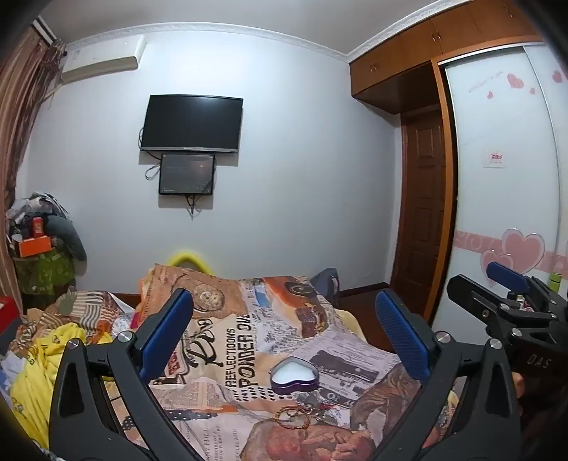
### What's the z-distance of the spot at pixel [322, 311] from the camera?
76.2 centimeters

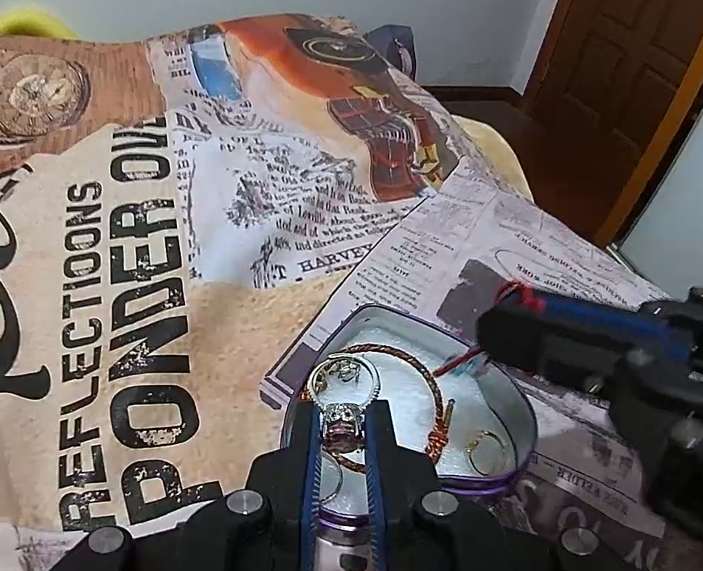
### What's the z-distance of the spot at pixel [572, 193] from the camera?
158.6 centimeters

